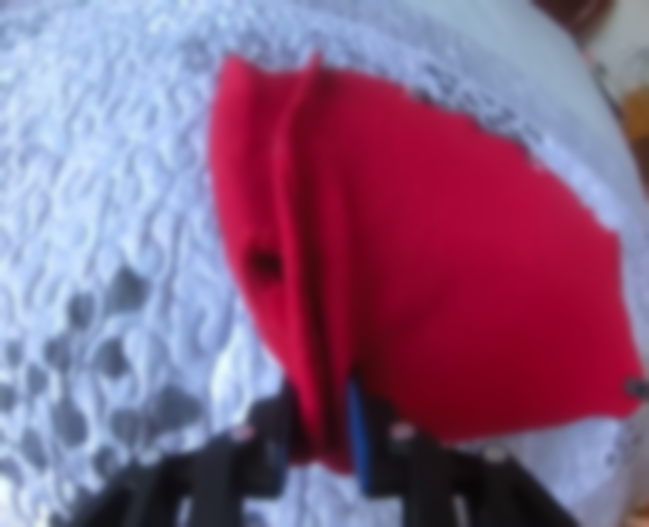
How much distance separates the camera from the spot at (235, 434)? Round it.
around 3 inches

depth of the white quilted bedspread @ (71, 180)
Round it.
around 5 inches

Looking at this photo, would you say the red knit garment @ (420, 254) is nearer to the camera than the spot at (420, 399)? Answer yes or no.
no

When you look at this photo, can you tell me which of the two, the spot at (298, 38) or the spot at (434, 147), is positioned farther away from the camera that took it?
the spot at (298, 38)

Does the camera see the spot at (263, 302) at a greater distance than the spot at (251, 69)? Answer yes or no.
no

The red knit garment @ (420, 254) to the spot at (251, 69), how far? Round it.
around 7 inches

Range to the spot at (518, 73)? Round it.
around 14 inches

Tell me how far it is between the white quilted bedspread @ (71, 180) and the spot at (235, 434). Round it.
around 7 inches

